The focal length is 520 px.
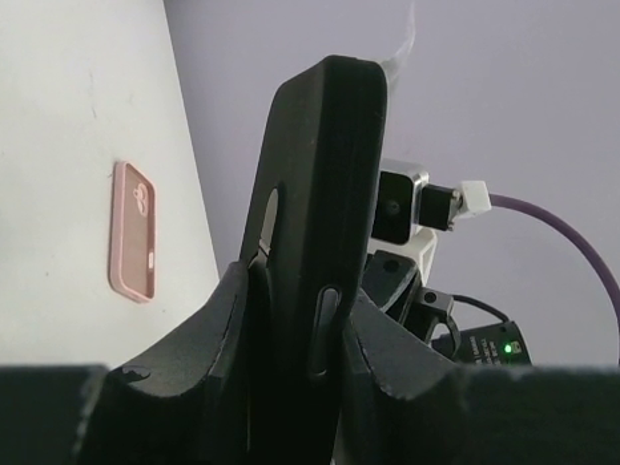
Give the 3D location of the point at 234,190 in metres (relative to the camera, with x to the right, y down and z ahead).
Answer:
(-0.125, -0.070, 0.868)

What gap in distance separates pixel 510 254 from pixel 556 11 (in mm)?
372

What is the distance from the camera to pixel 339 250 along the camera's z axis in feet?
0.334

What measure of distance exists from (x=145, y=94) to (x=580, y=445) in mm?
709

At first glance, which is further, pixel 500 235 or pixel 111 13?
pixel 500 235

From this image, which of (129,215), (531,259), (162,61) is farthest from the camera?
(531,259)

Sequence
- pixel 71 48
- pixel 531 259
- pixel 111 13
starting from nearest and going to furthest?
pixel 71 48 → pixel 111 13 → pixel 531 259

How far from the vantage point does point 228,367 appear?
82 millimetres

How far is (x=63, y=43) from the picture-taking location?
0.500m

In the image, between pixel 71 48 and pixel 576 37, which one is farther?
pixel 576 37

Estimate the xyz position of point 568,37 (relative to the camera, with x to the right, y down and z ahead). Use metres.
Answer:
(0.386, -0.291, 0.767)

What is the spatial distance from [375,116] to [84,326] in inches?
16.83

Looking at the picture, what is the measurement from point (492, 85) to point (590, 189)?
21.3 cm

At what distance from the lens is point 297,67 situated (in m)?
0.836

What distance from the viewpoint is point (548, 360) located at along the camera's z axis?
0.817m

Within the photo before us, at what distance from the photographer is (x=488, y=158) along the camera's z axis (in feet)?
2.635

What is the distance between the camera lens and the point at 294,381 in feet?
0.341

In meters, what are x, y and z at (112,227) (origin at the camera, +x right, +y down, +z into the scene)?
(-0.202, -0.005, 0.531)

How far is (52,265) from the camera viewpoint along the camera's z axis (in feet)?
1.403

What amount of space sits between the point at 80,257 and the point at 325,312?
0.424m

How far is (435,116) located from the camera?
811 millimetres

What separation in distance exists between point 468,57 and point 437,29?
0.217 ft

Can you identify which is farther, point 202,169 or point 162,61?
point 202,169
